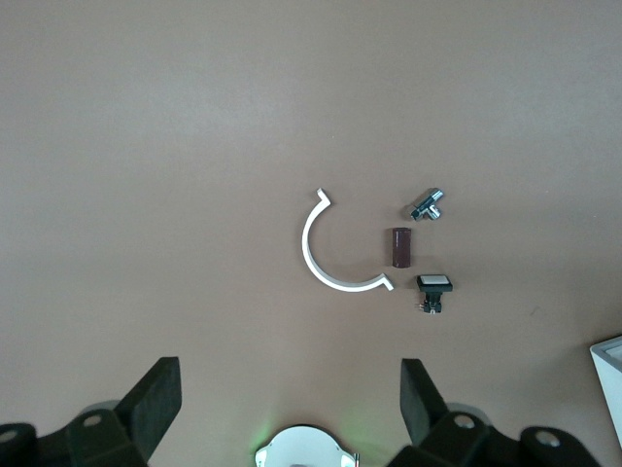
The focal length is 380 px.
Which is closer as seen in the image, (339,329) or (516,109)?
(516,109)

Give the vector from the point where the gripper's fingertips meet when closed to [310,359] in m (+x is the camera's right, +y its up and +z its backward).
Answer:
(0.004, -0.157, -0.514)

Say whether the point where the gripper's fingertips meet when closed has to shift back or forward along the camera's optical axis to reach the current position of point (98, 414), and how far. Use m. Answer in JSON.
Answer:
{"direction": "back", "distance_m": 0.059}

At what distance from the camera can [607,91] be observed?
0.546 m

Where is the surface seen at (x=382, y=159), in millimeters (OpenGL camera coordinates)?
(107, 123, -590)

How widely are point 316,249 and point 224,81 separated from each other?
302 millimetres

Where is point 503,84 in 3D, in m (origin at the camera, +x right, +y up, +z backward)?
(0.281, 0.227, -0.553)

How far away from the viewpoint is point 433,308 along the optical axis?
0.623 metres

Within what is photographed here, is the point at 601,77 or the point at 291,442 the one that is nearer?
the point at 601,77

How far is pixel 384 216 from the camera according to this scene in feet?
1.999

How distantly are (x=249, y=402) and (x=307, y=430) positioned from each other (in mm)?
121

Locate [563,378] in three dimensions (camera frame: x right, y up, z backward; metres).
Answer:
(0.435, -0.247, -0.652)

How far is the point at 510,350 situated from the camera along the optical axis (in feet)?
2.121

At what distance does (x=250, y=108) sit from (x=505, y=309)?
53.4cm

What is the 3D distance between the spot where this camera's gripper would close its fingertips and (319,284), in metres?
0.481

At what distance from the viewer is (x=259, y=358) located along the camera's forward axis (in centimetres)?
68.5

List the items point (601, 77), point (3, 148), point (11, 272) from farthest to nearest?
point (11, 272) → point (3, 148) → point (601, 77)

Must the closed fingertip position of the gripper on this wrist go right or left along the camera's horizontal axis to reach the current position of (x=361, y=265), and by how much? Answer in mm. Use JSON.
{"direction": "right", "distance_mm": 89}

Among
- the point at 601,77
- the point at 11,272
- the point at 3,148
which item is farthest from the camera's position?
the point at 11,272

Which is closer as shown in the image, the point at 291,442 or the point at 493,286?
the point at 493,286

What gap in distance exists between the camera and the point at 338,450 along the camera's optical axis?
0.703 m

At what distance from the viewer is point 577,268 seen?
606mm

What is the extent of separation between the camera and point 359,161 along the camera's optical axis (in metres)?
0.593

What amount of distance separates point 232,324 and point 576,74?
67.1cm

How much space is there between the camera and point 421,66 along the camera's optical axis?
0.556 m

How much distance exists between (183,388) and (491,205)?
2.094 ft

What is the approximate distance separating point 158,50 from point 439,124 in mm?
447
